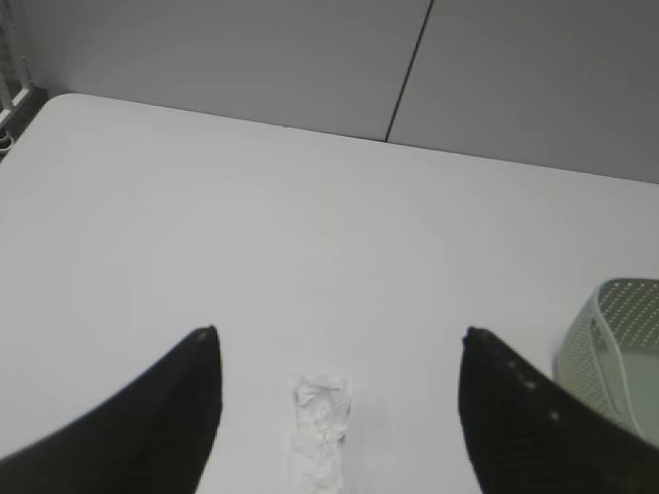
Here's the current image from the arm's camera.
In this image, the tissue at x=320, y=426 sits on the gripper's left.
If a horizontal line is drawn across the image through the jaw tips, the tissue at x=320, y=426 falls below it.
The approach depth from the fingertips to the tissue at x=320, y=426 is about 0.18 m.
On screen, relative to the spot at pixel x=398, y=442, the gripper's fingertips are higher.
